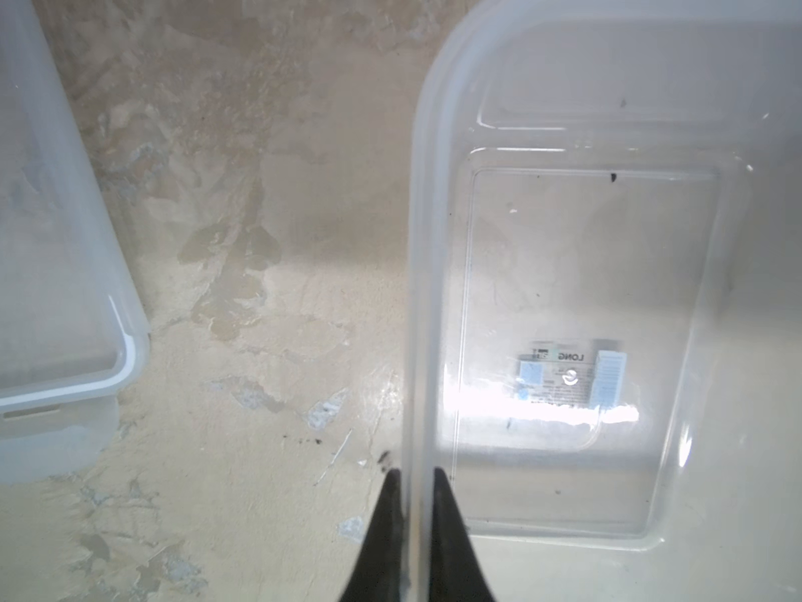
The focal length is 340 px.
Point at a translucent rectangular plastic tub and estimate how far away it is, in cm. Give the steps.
Position in the image: (49, 327)
Opposite edges: (49, 54), (49, 473)
Size in the image = 473 − 54 = 419 px
Real size ≈ 19.5 cm
Depth = focal length × real size / size in the image = 340 × 19.5 / 419 = 15.8 cm
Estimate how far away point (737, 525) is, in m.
0.17
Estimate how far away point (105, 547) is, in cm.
19.6
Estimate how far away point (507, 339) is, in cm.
16.2
